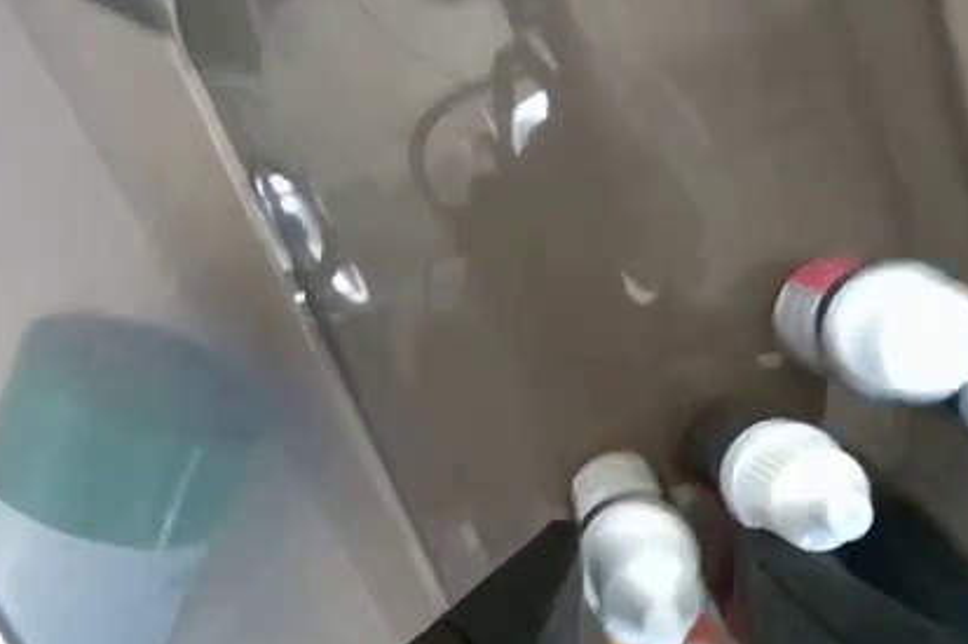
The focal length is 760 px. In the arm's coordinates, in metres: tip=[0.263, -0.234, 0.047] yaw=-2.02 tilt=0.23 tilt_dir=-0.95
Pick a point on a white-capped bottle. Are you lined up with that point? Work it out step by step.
White-capped bottle: pixel (641, 579)
Where the gripper would land: (660, 555)
Error right in the picture: about -0.004 m
Error up in the picture: about -0.001 m
Picture right, in the arm's axes = (cos(yaw), sin(yaw)) = (cos(-2.02), sin(-2.02)) = (-0.434, -0.901)
Picture up, in the arm's axes = (-sin(yaw), cos(yaw)) = (0.901, -0.434)
Move = error right * picture right + error up * picture up = -0.004 * (-0.434, -0.901) + (-0.001) * (0.901, -0.434) = (0.001, 0.004) m
Target = tip + move = (0.263, -0.234) + (0.001, 0.004) = (0.264, -0.230) m
Length of the move = sqrt(0.001^2 + 0.004^2) = 0.004 m
Lined up (within 0.02 m)? 0.004 < 0.02, so yes
